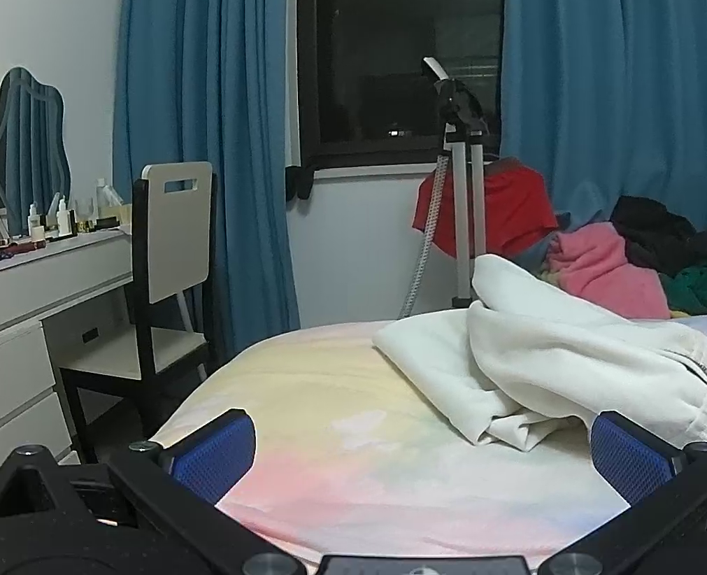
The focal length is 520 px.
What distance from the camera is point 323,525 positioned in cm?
35.9

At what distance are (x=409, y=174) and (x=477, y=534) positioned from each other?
5.220ft

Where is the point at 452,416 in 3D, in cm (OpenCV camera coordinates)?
(9.8, 13.1, 51.0)

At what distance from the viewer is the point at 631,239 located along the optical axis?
144.2cm

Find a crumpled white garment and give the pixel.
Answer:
[560, 356]

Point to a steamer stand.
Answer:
(469,216)

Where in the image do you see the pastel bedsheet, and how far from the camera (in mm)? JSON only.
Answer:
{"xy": [350, 468], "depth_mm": 442}

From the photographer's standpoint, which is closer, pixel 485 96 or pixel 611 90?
pixel 611 90

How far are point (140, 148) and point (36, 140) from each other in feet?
1.719

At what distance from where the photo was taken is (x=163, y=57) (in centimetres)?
183.0

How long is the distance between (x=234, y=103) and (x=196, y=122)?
19.0 centimetres

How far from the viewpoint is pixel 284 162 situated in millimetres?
1827

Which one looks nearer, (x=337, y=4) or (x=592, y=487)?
(x=592, y=487)

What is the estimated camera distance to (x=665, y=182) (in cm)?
155.4

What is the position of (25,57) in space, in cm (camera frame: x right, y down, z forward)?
(-113.6, -75.6, 137.4)

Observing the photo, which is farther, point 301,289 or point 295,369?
point 301,289

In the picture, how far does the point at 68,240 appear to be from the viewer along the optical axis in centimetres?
129.8

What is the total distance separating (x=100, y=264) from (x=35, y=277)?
0.849ft

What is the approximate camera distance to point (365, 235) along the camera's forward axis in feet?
6.246

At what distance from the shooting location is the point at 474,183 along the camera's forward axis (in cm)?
140.2
